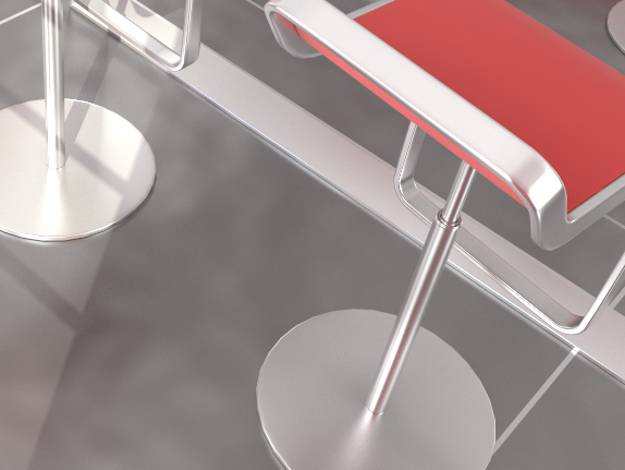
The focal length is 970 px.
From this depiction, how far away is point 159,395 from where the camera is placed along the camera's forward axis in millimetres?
1669

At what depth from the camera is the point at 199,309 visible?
5.94 feet

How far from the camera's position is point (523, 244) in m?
2.07

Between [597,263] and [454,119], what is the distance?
1217mm

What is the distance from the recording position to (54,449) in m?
1.56

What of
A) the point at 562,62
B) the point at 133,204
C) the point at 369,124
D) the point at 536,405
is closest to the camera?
the point at 562,62

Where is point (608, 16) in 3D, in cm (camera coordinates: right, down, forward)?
(81, -60, 272)

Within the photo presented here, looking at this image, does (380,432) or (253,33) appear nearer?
(380,432)

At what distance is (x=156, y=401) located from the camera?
166cm

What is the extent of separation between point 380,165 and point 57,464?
0.94 m

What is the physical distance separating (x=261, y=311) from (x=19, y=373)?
0.46 m

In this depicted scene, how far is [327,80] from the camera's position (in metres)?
2.35

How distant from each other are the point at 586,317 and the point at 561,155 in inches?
17.8

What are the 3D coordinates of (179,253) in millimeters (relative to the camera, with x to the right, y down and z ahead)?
(-263, 37, 1892)

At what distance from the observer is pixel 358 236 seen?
201cm

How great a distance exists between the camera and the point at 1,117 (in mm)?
2051

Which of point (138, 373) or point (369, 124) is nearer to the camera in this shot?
point (138, 373)

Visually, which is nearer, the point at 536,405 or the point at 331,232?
the point at 536,405

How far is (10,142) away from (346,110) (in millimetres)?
780

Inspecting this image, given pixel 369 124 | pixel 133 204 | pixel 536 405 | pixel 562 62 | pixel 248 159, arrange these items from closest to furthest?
pixel 562 62 < pixel 536 405 < pixel 133 204 < pixel 248 159 < pixel 369 124

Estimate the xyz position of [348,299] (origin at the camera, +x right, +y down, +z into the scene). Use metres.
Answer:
(0.07, 0.12, 1.89)

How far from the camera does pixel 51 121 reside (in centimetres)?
188

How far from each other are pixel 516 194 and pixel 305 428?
78cm
